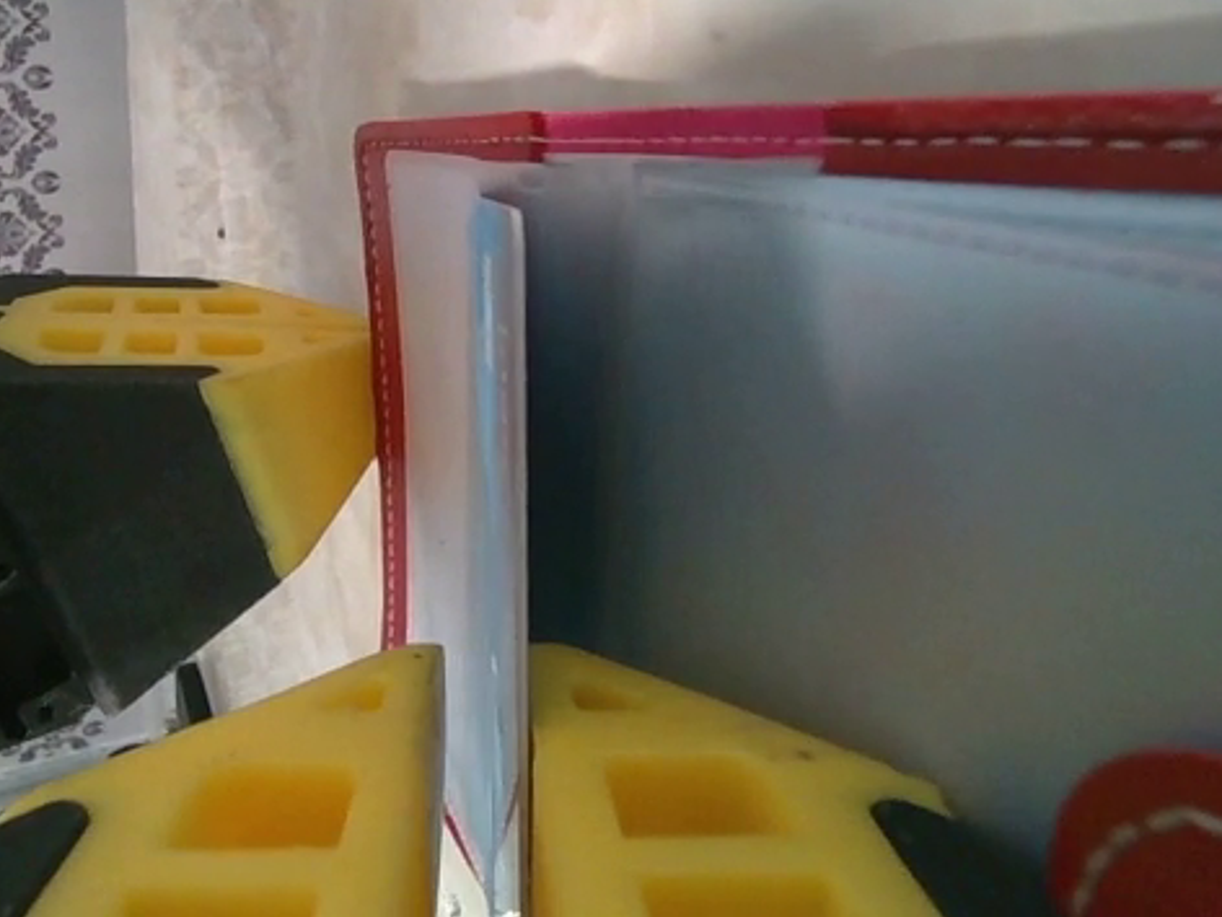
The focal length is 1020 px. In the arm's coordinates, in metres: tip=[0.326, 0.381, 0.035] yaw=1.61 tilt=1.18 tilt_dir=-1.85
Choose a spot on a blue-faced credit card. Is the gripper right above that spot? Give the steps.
Blue-faced credit card: at (498, 454)
Going straight down, the gripper lands at: (681, 647)
Offset right in the picture ~ -0.005 m
Offset up in the picture ~ 0.021 m
Picture right, in the arm's axes = (cos(yaw), sin(yaw)) = (cos(1.61), sin(1.61)) = (-0.039, 0.999)
Picture up, in the arm's axes = (-sin(yaw), cos(yaw)) = (-0.999, -0.039)
Move = offset right * picture right + offset up * picture up = -0.005 * (-0.039, 0.999) + 0.021 * (-0.999, -0.039) = (-0.021, -0.006) m
Goal = tip + move = (0.326, 0.381) + (-0.021, -0.006) = (0.305, 0.375) m
Distance to move = sqrt((-0.021)**2 + (-0.006)**2) = 0.022 m
Lined up (within 0.02 m)? 0.022 >= 0.02, so no
